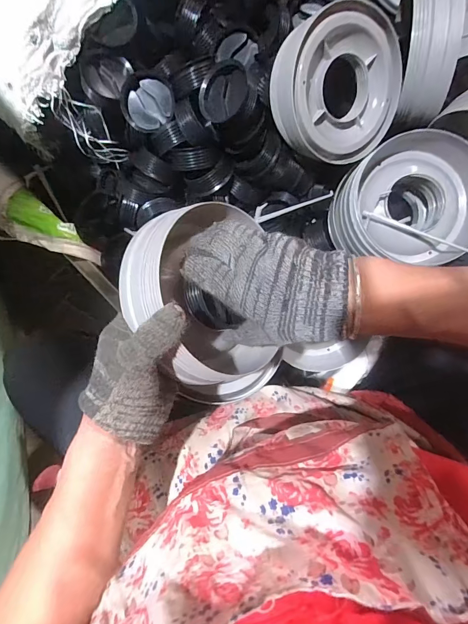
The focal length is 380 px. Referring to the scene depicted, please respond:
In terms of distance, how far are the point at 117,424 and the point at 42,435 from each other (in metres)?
0.22

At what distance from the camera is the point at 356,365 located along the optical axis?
54.1 cm

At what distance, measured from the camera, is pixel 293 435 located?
0.30m

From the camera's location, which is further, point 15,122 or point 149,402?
point 15,122

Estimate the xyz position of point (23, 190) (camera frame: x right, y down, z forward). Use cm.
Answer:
(-31.9, -18.4, 57.1)

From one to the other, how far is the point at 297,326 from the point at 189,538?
155mm

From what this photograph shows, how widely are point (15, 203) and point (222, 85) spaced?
1.143 ft

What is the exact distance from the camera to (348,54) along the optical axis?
0.43 metres

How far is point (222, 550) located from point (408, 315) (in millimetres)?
193

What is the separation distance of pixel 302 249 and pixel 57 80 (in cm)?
42.0

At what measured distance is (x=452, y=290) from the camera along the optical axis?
257 millimetres

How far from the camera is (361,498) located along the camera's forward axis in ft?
0.74

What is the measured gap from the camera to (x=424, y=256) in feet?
1.57

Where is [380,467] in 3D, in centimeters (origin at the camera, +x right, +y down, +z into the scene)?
(9.1, 9.6, 23.5)

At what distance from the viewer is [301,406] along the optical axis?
1.325ft

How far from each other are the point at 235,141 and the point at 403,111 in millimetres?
210

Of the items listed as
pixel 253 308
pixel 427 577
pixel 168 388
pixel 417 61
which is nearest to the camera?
pixel 427 577

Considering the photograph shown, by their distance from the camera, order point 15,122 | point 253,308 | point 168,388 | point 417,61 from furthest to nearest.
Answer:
point 15,122, point 417,61, point 168,388, point 253,308

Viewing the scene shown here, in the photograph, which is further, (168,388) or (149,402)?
(168,388)

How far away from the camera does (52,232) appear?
0.55 meters

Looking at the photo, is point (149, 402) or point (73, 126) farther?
point (73, 126)

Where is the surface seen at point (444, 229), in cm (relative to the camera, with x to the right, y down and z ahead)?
(26.0, -10.1, 46.6)

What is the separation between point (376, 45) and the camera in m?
0.43
